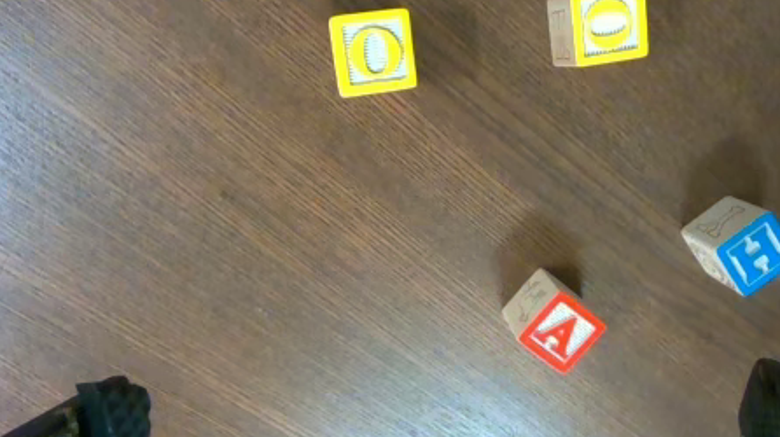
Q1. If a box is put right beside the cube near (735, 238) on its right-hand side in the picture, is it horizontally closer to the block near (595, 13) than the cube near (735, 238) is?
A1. no

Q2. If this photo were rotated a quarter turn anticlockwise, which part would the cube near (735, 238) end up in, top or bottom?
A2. top

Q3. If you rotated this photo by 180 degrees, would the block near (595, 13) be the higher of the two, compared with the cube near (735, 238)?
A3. no

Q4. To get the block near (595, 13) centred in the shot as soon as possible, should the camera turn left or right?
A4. right

